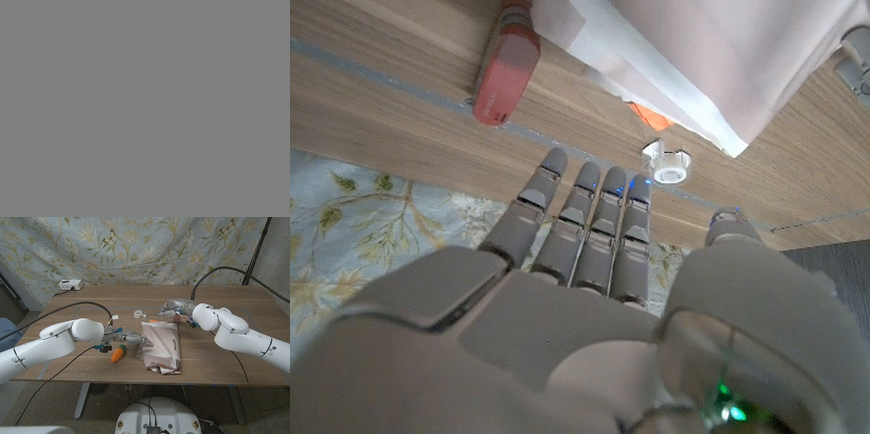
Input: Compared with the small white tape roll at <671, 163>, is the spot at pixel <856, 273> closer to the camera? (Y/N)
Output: N
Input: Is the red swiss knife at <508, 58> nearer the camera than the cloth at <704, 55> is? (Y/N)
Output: N
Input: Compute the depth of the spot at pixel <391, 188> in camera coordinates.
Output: approx. 50.3 cm
